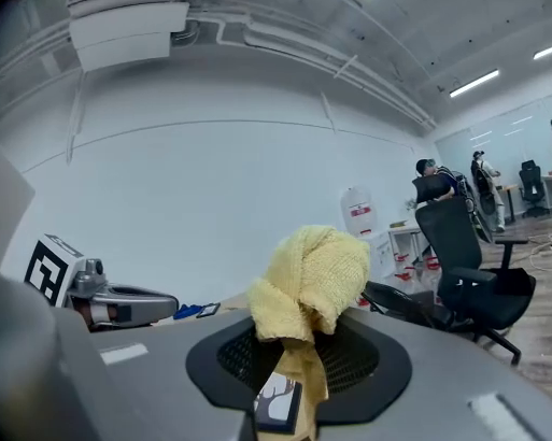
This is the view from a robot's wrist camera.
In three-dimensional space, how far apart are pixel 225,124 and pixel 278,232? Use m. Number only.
1.04
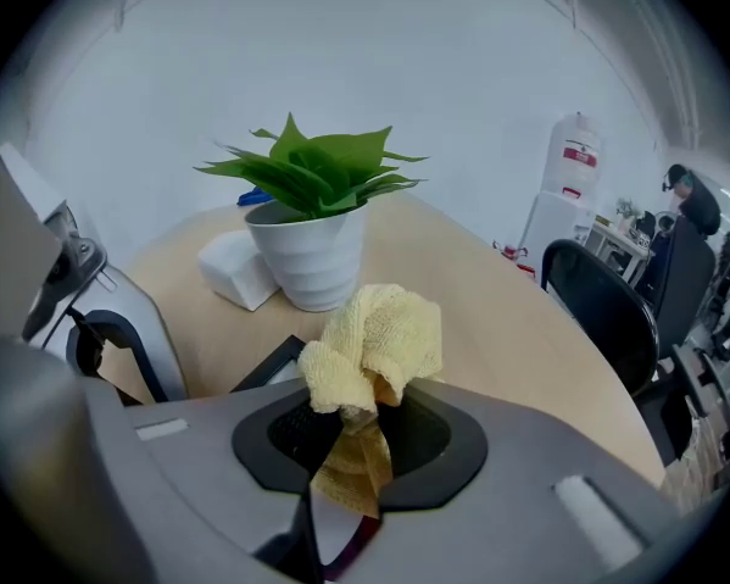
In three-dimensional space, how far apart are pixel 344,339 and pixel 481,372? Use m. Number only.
0.12
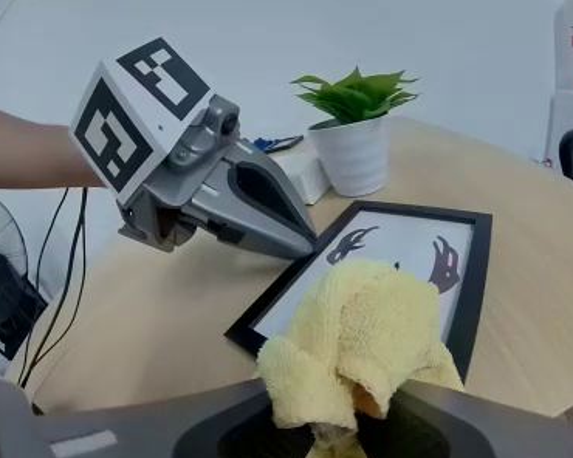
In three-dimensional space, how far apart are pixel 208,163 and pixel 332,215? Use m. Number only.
0.16
